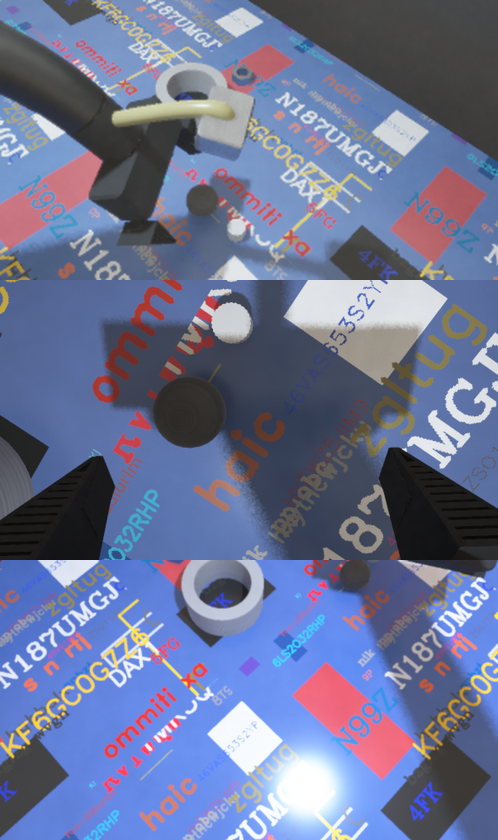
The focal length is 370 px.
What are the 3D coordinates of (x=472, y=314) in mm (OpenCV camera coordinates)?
(133, -63, 216)

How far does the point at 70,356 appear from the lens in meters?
0.241

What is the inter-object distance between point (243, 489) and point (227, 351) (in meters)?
0.093

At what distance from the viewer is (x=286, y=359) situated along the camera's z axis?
230mm

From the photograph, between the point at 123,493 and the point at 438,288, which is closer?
the point at 438,288

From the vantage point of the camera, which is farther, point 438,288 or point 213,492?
point 213,492

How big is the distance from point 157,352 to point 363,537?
184mm

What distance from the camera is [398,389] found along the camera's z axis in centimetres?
22.7

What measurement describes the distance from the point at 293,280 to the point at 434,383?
0.108 meters

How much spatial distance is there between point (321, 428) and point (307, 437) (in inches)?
0.43

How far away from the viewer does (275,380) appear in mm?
233

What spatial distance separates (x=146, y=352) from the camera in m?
0.236

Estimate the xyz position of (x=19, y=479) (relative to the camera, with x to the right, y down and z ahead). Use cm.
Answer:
(-15.5, 4.0, 24.9)

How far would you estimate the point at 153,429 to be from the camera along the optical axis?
0.245 m

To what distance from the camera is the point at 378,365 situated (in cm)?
22.6

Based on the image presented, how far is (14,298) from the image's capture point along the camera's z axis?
23.7 centimetres

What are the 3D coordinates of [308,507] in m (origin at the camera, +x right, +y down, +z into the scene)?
(0.040, 0.059, 0.247)

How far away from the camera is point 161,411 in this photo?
7.95 inches

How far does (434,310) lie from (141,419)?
0.196 metres
